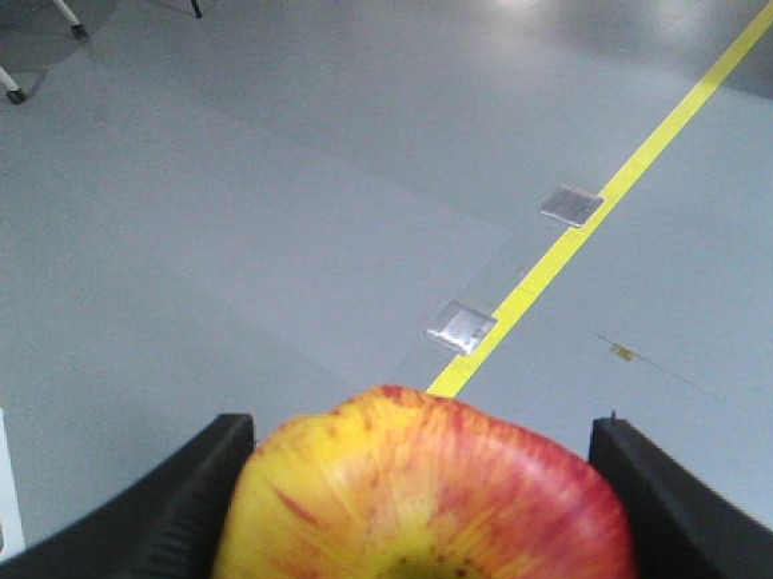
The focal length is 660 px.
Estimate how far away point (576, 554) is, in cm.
8.6
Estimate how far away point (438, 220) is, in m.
1.643
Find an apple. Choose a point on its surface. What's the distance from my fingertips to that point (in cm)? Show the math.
Where the fingertips would meet: pixel (427, 461), depth ≈ 12.0 cm
Apple: pixel (405, 514), depth ≈ 9.5 cm
Forward = object depth - fingertip depth = 9.5 - 12.0 = -2.5 cm
Right of the fingertips ≈ -0.3 cm
Down from the fingertips ≈ 0.1 cm
Total distance = √(forward² + right² + down²) = √((-2.5)² + (-0.3)² + 0.1²) = 2.5 cm
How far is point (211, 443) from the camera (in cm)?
10.6
